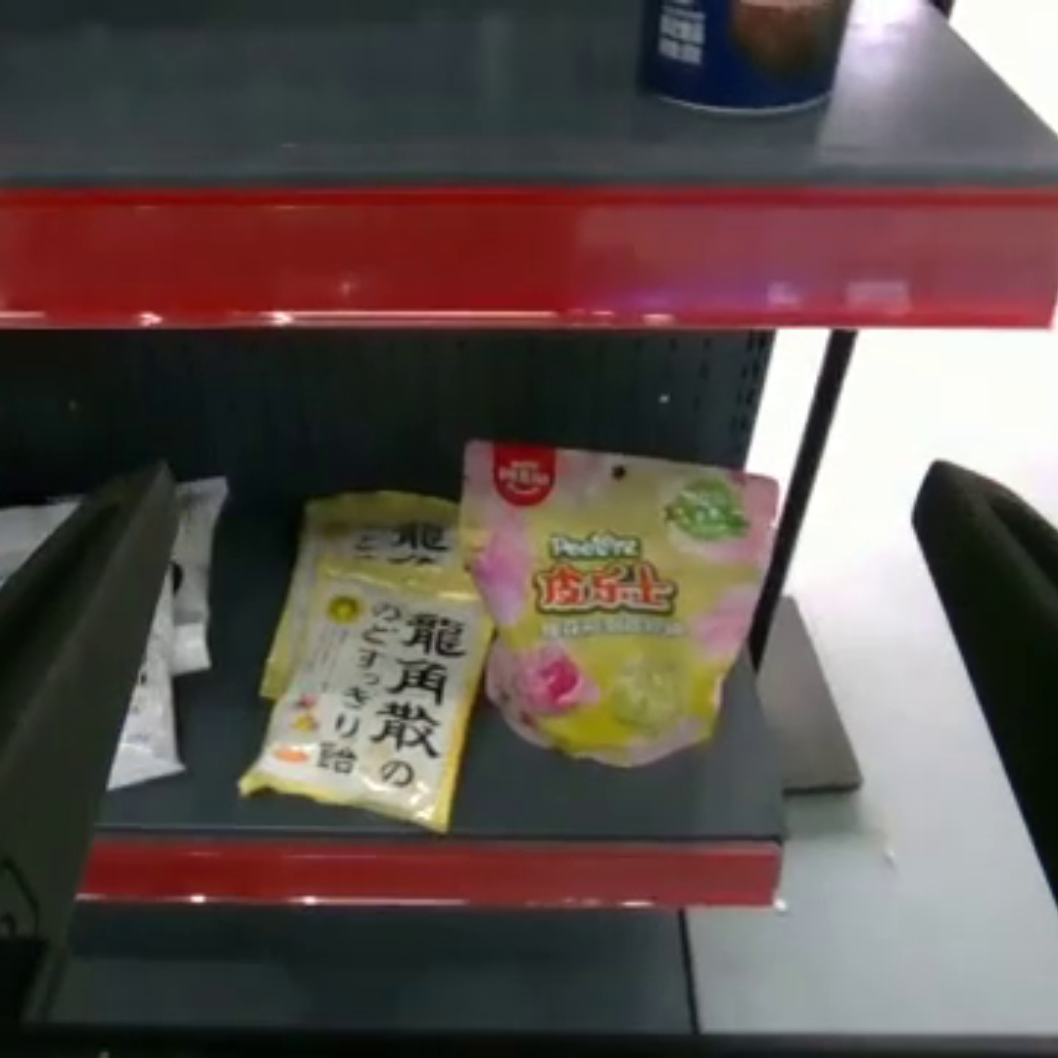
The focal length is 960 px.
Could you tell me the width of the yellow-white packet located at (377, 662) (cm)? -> 11.4 cm
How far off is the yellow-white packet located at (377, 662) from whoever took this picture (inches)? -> 25.3 in
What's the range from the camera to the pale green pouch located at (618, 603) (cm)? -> 54.7 cm
